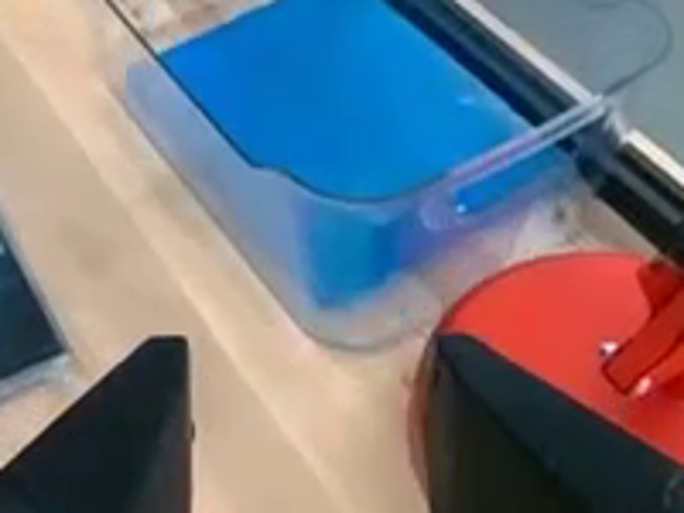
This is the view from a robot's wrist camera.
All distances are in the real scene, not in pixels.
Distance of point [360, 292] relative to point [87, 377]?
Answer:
around 119 millimeters
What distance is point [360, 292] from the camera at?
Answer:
around 470 millimeters
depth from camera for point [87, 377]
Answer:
around 450 millimeters
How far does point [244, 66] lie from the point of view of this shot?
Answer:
around 549 millimeters
